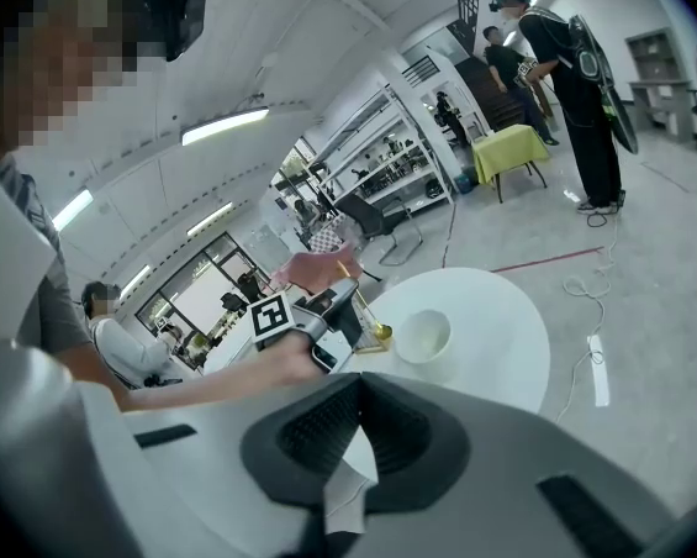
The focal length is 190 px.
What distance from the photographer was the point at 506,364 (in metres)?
0.212

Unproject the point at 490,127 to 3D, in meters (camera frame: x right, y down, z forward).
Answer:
(2.844, -3.113, 2.519)

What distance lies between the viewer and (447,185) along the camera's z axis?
236.1 centimetres

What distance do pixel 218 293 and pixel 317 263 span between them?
4283 mm

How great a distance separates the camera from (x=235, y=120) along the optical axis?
4.878ft

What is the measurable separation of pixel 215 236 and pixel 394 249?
436.1cm

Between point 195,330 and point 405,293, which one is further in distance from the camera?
point 195,330

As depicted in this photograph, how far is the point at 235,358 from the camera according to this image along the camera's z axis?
72.9 cm

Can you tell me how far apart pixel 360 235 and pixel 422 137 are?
191.3 centimetres

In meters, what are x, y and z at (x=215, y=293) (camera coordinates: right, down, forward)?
(-3.463, 0.374, 4.315)

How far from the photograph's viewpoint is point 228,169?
9.201 ft

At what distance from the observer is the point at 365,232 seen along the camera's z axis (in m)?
2.076

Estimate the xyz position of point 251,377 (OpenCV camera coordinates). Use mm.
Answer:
(-117, 116, 195)

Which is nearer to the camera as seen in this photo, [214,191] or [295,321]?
[295,321]

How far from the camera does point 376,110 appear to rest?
7.185ft

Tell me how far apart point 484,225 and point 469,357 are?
1.748 metres

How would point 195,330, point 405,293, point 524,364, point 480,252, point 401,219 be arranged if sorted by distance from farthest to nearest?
point 195,330 → point 401,219 → point 480,252 → point 405,293 → point 524,364

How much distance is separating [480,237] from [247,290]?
367.8 centimetres

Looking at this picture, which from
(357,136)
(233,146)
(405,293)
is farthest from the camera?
(357,136)

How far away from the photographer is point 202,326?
4.011 metres

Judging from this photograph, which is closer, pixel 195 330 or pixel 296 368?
pixel 296 368

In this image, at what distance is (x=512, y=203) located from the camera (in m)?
1.374

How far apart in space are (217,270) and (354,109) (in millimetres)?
6958
